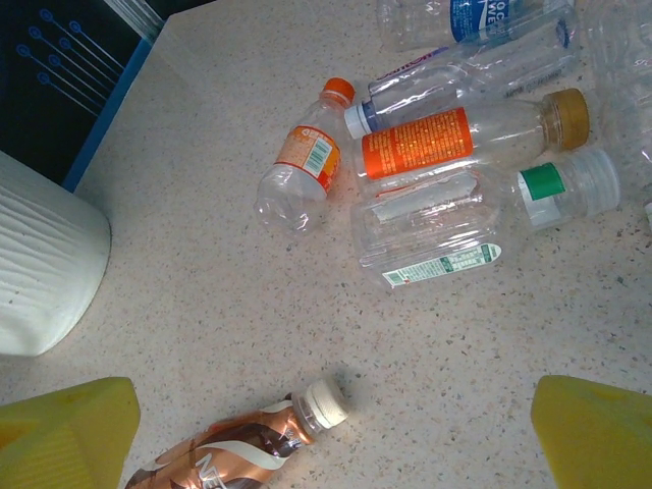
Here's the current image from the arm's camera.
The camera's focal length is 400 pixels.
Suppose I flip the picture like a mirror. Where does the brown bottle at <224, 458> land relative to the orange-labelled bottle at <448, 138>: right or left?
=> right
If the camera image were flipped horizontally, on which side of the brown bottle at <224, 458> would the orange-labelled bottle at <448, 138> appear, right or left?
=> left
